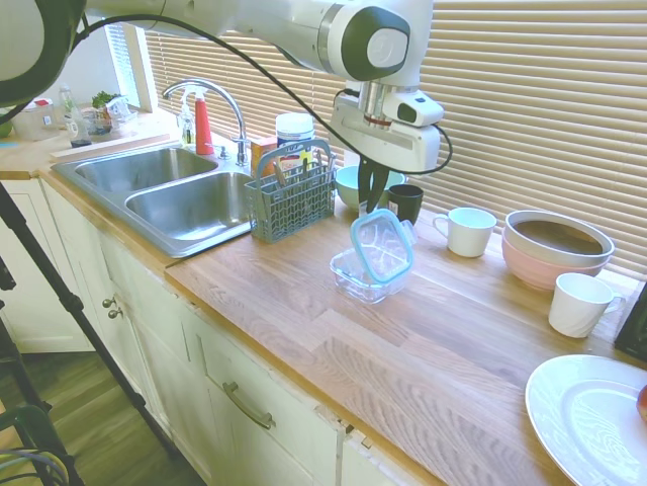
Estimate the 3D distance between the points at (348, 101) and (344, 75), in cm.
13.7
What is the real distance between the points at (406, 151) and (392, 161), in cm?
3.1
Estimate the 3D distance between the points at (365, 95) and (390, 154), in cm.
9.6
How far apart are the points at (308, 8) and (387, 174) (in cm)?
27.3
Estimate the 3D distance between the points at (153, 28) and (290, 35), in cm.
23.1
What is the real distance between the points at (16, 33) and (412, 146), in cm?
47.5
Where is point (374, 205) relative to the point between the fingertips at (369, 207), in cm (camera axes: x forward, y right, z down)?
-1.1, 0.8, -0.3
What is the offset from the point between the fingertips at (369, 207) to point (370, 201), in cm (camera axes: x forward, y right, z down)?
-2.0, -0.1, -0.7
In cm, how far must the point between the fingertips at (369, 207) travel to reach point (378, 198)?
2.4
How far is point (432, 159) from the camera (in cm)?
57.8
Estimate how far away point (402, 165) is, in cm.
60.3
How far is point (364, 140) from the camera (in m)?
0.638
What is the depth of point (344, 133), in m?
0.663
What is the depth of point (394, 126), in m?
0.579
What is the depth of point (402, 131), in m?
0.581
